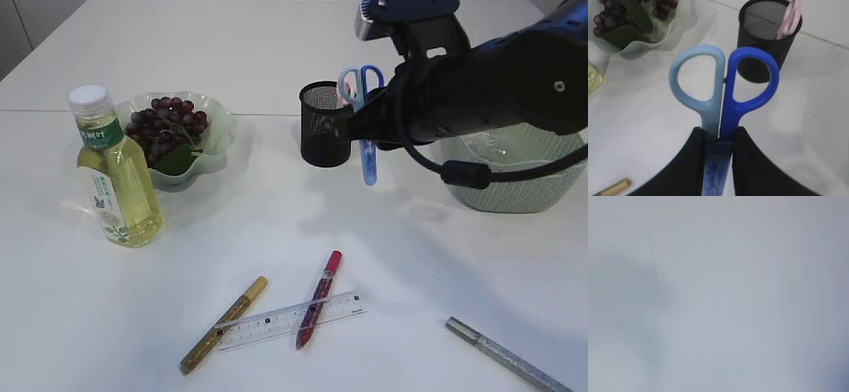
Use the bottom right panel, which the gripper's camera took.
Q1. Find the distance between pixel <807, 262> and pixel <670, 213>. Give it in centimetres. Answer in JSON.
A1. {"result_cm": 12.2}

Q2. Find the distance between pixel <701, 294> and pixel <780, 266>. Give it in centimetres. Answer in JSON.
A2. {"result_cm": 7.1}

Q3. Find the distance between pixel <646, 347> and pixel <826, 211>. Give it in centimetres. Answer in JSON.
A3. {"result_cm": 19.1}

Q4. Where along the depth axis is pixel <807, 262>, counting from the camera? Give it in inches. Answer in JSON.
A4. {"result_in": 14.5}

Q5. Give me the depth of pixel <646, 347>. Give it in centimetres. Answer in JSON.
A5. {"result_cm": 36.0}

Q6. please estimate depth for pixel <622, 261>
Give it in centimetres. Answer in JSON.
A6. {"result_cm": 36.6}

